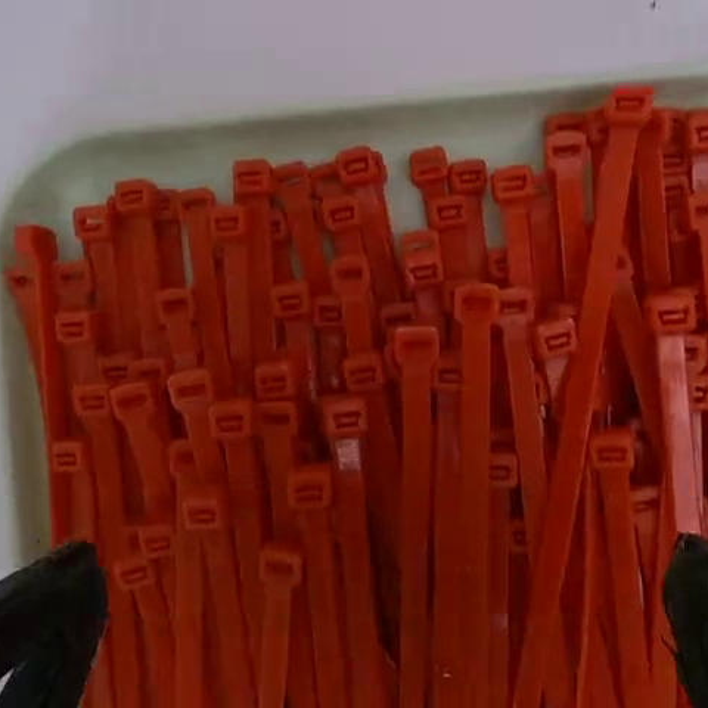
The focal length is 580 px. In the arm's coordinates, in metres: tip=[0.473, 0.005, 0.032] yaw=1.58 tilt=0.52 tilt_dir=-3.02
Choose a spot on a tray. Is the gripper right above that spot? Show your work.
Tray: at (62, 164)
Going straight down, the gripper lands at: (396, 518)
Offset right in the picture ≈ -0.084 m
Offset up in the picture ≈ 0.087 m
Picture right, in the arm's axes = (cos(yaw), sin(yaw)) = (cos(1.58), sin(1.58)) = (-0.009, 1.000)
Picture up, in the arm's axes = (-sin(yaw), cos(yaw)) = (-1.000, -0.009)
Move = offset right · picture right + offset up · picture up = -0.084 · (-0.009, 1.000) + 0.087 · (-1.000, -0.009) = (-0.086, -0.085) m
Goal = tip + move = (0.473, 0.005) + (-0.086, -0.085) = (0.387, -0.080) m
Length of the move = √((-0.086)² + (-0.085)²) = 0.121 m
Lined up (within 0.02 m)? 0.121 ≥ 0.02, so no
